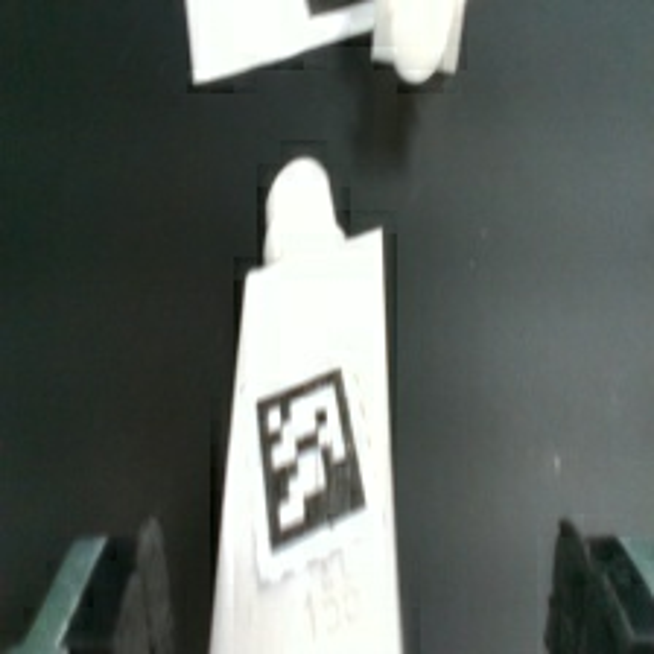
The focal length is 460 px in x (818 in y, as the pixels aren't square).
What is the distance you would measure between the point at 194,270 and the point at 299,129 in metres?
0.054

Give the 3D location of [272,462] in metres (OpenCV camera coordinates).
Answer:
(-0.012, 0.016, 0.094)

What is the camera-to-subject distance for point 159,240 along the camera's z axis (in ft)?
0.540

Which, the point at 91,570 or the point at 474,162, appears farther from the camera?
the point at 474,162

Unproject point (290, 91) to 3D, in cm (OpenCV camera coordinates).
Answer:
(-1.7, -5.4, 19.3)

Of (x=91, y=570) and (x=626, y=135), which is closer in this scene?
(x=91, y=570)

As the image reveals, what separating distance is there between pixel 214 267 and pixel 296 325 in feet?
0.208

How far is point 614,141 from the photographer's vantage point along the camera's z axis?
180mm

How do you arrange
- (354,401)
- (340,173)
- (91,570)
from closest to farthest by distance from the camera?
(91,570) < (354,401) < (340,173)

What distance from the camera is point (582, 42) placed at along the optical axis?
203mm

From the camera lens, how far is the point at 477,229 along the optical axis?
0.165 meters

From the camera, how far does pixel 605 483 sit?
131 mm

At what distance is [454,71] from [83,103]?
6.09 inches

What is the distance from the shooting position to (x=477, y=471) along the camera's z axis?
13.2 cm

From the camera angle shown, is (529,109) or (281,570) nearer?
(281,570)

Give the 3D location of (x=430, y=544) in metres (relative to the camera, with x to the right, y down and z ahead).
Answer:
(0.027, 0.034, 0.125)

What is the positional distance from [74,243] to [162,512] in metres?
0.073

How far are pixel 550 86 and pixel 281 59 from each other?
11.3cm

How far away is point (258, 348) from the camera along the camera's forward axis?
0.345ft

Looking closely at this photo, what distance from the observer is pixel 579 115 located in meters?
0.186

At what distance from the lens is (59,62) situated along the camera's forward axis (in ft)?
0.660

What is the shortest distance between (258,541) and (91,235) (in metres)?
0.114

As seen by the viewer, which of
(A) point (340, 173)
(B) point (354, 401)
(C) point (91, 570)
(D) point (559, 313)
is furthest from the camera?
(A) point (340, 173)
